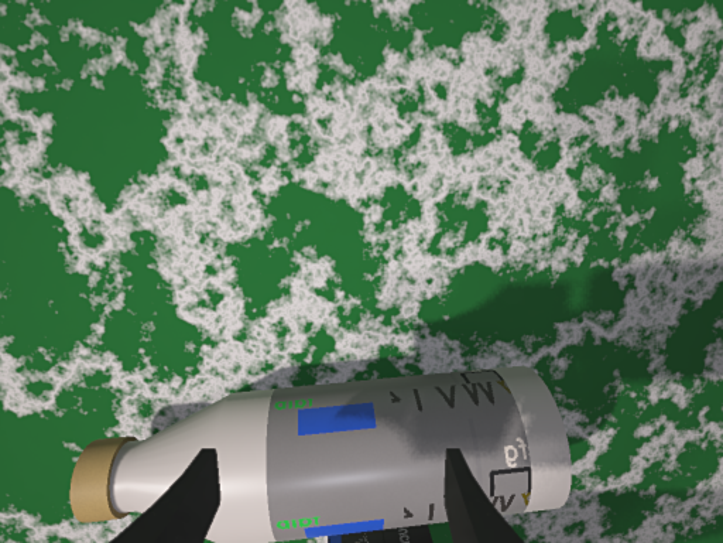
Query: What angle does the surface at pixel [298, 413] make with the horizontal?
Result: 69°
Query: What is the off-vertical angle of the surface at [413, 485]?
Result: 81°
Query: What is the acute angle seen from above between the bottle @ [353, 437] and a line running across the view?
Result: 3°
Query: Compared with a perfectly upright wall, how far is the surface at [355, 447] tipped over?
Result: 51°
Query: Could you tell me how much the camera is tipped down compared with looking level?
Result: 77°
